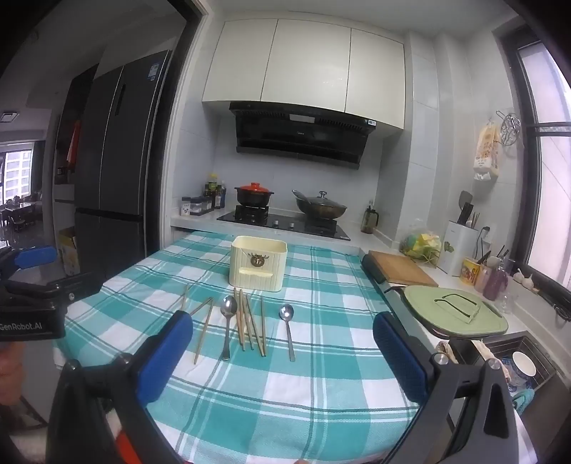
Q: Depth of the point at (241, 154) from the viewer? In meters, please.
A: ~1.505 m.
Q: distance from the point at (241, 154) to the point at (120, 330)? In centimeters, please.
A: ~144.7 cm.
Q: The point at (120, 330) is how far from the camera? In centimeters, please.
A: ~34.0 cm.
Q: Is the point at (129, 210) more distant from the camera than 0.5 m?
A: Yes.
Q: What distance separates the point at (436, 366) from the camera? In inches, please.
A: ~2.4 in.
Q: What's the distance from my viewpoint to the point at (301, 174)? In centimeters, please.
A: ~151.4 cm.
